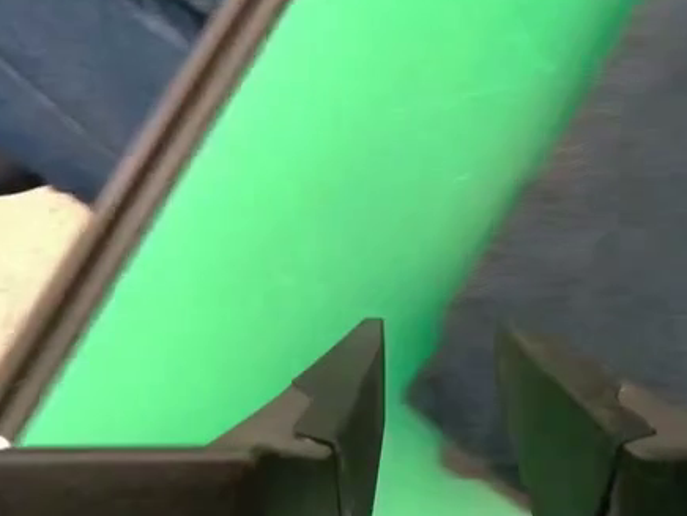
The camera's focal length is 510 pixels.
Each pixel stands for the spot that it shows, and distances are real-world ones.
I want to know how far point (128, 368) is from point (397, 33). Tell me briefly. Point (128, 368) and point (397, 33) sit about 147 millimetres from each other.
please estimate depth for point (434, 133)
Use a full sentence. From the look of it, point (434, 133) is 172 millimetres from the camera.
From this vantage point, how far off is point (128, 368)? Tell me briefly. The distance between the lens and point (128, 368) is 177 millimetres.
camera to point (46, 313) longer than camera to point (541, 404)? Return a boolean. true
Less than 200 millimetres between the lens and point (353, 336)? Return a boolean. true
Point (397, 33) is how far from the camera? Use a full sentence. From the viewpoint of this photo, point (397, 33) is 178 millimetres away.
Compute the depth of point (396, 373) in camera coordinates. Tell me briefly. From the lens, point (396, 373) is about 163 millimetres away.
